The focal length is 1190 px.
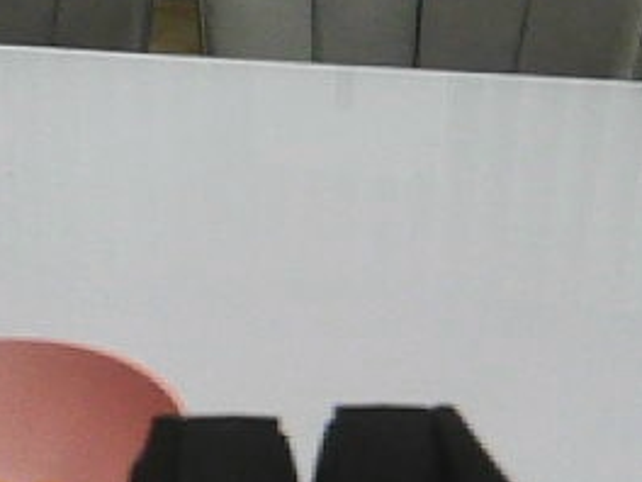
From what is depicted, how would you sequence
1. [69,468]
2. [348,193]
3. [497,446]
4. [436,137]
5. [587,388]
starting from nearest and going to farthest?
1. [69,468]
2. [497,446]
3. [587,388]
4. [348,193]
5. [436,137]

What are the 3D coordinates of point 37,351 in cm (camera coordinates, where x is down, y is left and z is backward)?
(3.8, 9.8, -41.5)

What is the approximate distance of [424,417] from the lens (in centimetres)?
11.4

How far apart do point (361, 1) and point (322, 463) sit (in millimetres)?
1179

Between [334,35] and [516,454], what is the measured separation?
84.8 centimetres

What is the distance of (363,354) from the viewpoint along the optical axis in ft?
1.739

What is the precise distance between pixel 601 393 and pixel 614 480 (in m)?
0.060

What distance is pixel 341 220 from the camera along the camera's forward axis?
654 millimetres

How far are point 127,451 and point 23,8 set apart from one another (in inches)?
39.38

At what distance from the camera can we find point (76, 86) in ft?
2.750

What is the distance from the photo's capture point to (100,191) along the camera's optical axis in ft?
2.217

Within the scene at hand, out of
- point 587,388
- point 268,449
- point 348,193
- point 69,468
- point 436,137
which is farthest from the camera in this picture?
point 436,137

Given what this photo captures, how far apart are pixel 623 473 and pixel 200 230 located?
26.5cm

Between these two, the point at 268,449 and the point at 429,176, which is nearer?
the point at 268,449

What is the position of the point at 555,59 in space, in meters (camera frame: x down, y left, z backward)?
(-0.181, -0.234, -1.197)

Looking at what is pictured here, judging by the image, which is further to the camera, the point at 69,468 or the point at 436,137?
the point at 436,137

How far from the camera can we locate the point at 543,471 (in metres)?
0.459

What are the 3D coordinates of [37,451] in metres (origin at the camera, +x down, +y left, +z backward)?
(0.072, 0.097, -0.414)

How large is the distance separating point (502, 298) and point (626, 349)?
6.5cm

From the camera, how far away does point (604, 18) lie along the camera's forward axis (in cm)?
114.9

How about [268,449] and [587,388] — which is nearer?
[268,449]

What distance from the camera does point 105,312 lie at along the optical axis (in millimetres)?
552

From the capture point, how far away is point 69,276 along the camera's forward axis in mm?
584
